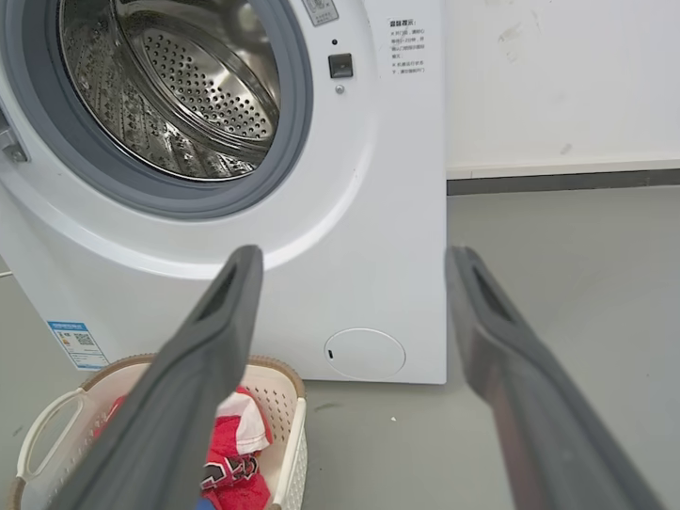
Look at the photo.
> Tell me the distance from the viewpoint to the spot at pixel 547,331.
About 0.766 m from the camera.
> Which of the spot at pixel 336,228 or the spot at pixel 615,260 is the shorter distance from the camera?
The spot at pixel 336,228 is in front.
> From the camera, how far is the spot at pixel 229,83?
It's about 0.843 m away.
